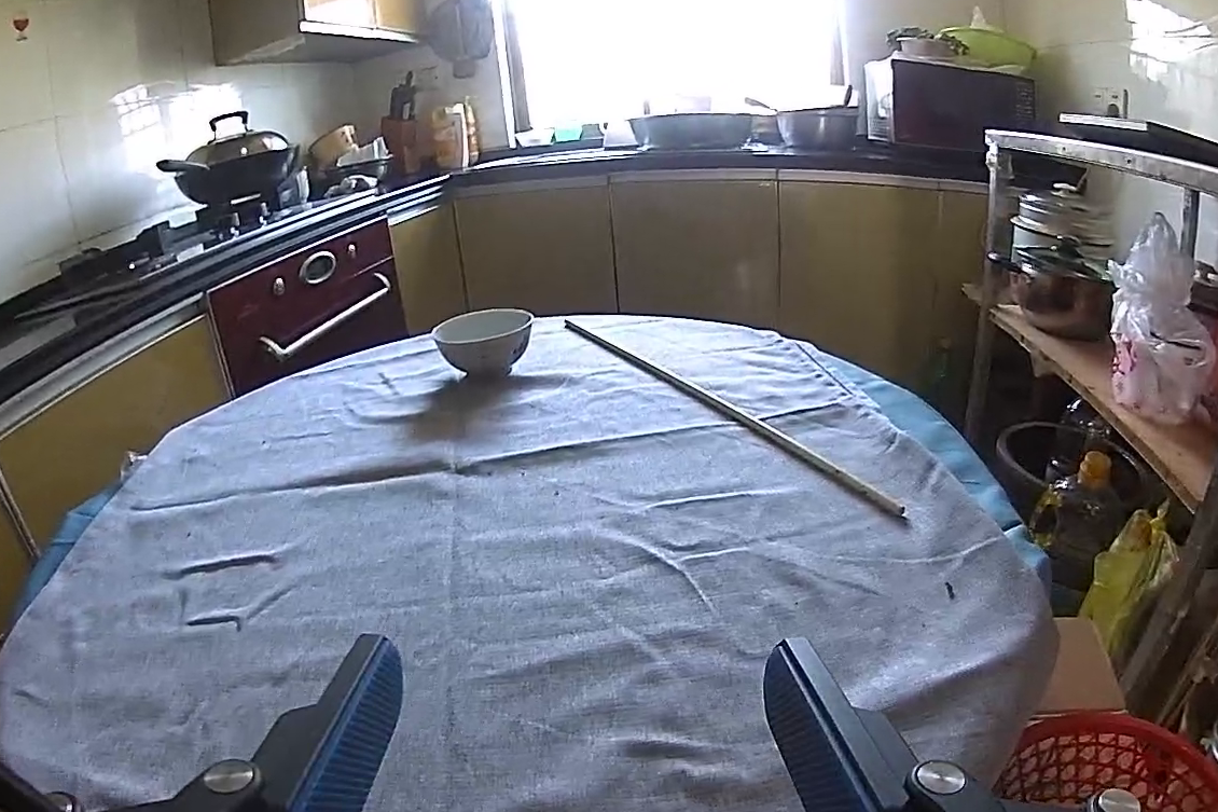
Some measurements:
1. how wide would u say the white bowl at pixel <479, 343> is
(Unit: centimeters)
around 10.1 cm
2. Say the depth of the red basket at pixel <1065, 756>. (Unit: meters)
around 0.316 m
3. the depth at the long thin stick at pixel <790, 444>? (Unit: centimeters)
around 54.2 cm
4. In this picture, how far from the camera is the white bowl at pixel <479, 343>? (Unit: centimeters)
around 70.0 cm
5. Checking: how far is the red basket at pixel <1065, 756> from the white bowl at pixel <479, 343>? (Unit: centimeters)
around 65.7 cm
